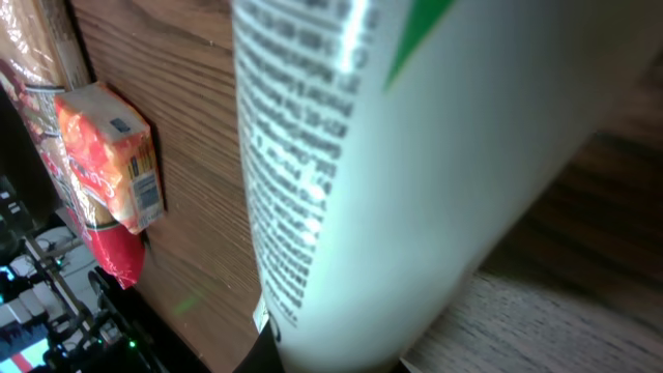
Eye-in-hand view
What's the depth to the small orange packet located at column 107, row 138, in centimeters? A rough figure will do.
About 16 cm.
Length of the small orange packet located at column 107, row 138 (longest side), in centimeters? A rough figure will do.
About 9 cm.
